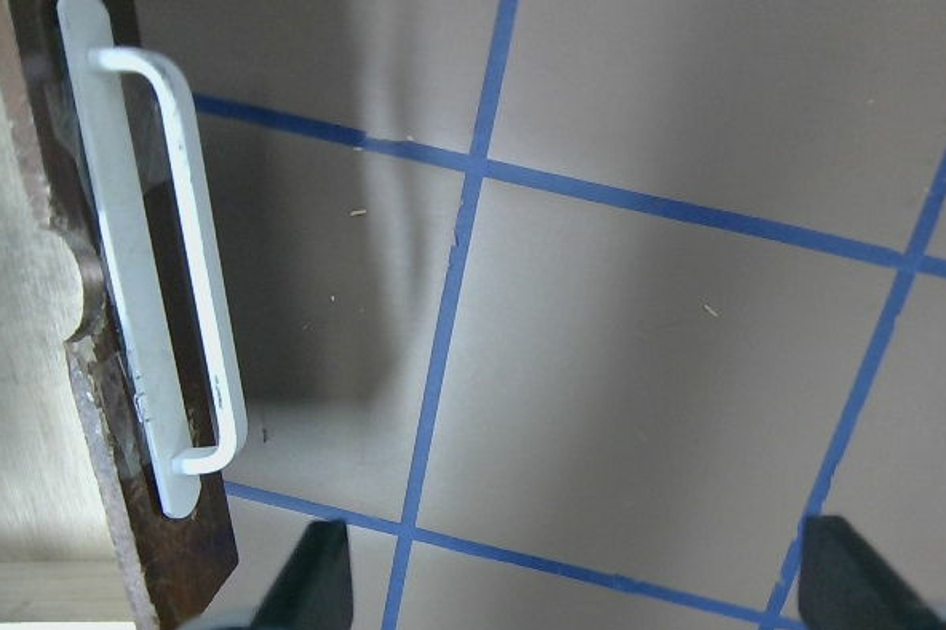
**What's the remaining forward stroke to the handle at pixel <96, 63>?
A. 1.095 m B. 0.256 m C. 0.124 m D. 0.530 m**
C. 0.124 m

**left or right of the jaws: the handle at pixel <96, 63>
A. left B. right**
A. left

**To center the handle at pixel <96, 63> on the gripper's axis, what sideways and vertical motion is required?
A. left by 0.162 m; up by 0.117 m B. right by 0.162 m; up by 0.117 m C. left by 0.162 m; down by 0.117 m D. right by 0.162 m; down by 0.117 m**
A. left by 0.162 m; up by 0.117 m

